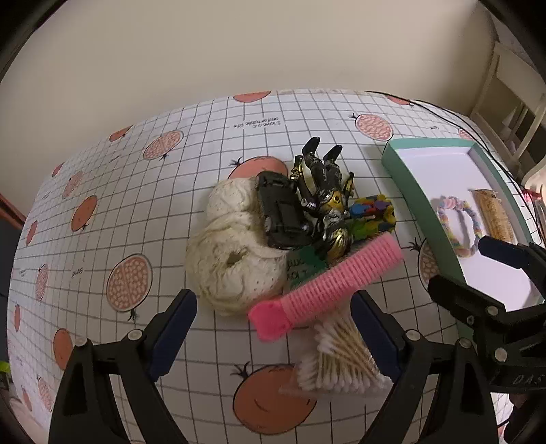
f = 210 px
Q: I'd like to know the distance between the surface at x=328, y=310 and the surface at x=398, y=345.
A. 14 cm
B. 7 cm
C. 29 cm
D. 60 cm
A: B
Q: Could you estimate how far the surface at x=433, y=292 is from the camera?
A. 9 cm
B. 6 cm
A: A
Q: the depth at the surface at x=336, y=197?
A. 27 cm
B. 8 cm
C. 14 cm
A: C
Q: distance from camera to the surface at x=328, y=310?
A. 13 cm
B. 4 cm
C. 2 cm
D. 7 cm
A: A
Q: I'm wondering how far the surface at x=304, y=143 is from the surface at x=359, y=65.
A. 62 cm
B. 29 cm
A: B
